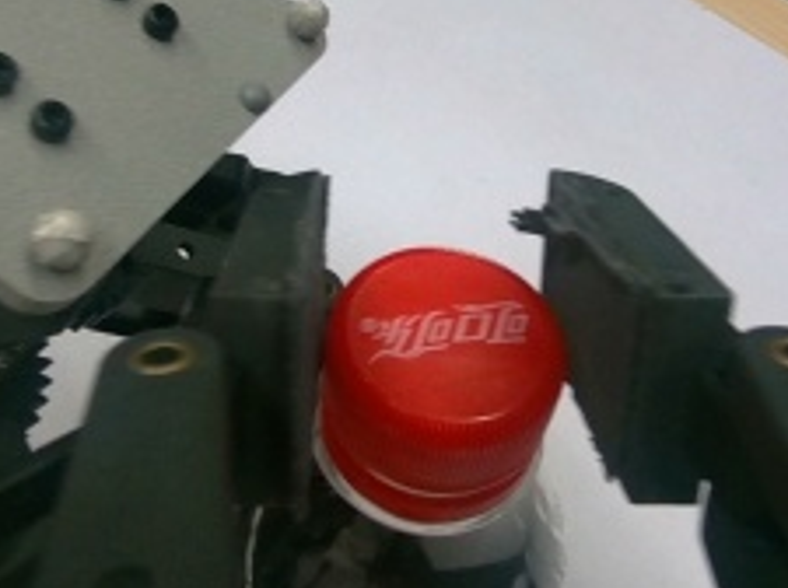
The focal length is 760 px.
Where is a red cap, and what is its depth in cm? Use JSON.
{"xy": [443, 379], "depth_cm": 9.4}
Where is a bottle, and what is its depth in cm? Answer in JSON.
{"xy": [425, 530], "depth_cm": 9.9}
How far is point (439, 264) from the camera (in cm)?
9.0
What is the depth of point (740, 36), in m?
0.470
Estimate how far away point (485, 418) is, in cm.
9.1
